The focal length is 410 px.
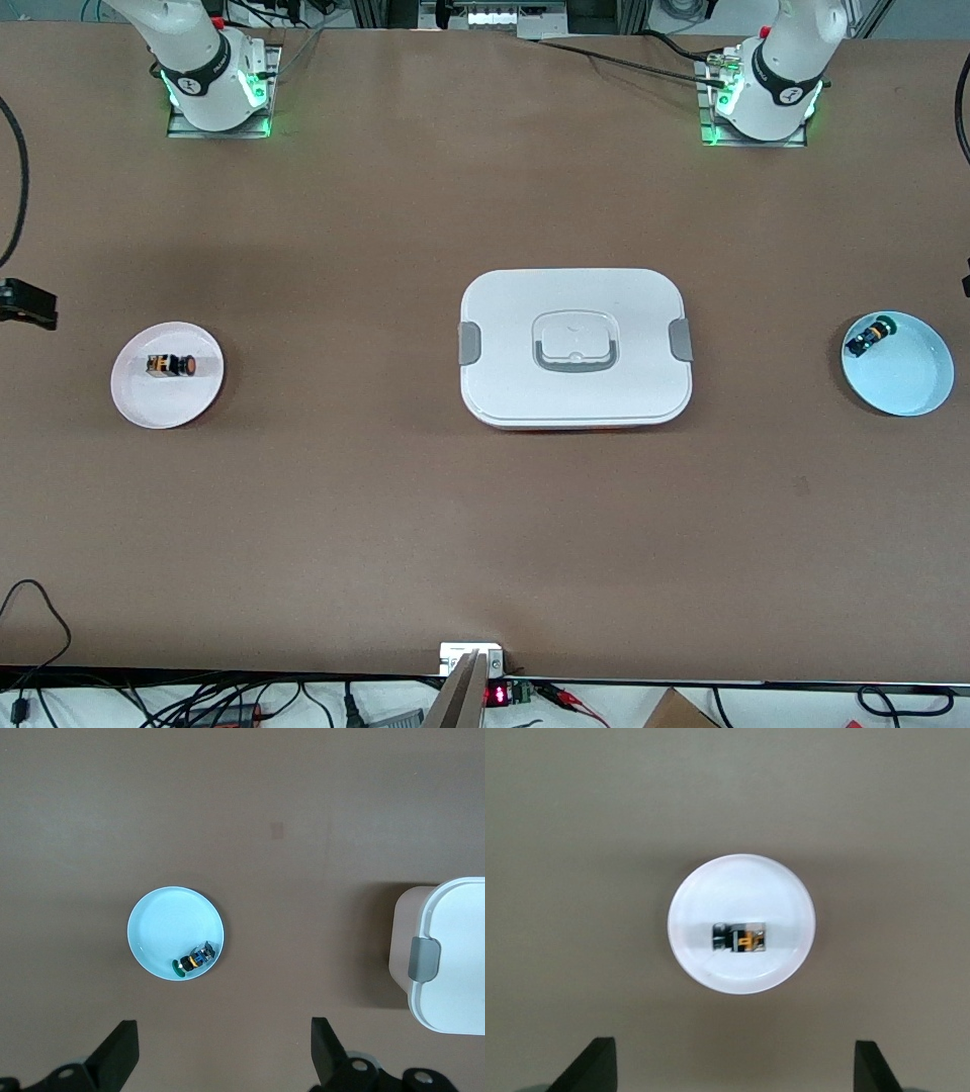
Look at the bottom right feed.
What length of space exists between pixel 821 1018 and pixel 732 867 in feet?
0.809

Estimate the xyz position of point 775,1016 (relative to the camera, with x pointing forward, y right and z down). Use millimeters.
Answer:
(563, 67, 147)

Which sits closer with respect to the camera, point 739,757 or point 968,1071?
point 739,757

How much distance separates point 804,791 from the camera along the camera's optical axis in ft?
1.608

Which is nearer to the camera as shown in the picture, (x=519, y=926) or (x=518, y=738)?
(x=518, y=738)

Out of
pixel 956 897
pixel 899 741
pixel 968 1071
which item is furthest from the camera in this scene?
pixel 968 1071

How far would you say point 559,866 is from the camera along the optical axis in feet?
1.714

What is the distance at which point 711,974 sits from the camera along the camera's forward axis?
1.777ft

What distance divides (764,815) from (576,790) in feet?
0.745

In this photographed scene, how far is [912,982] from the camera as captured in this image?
54.5 cm

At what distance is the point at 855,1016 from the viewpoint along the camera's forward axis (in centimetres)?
55.9

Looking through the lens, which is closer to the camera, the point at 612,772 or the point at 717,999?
the point at 612,772

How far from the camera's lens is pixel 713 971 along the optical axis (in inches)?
21.34

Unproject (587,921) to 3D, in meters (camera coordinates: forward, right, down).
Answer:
(0.539, -0.178, 0.015)

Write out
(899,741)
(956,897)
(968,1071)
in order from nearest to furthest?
(899,741) → (956,897) → (968,1071)

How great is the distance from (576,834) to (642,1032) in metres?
0.276

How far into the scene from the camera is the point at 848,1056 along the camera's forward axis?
1.883 feet

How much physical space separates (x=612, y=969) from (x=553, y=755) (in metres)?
0.273

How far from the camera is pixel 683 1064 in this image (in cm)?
58.5

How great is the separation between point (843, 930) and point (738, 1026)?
0.644 ft

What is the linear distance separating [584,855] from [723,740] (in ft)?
0.721

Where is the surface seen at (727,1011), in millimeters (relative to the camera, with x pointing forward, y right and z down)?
(564, 2, 140)

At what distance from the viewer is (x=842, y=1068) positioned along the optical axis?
1.899 feet
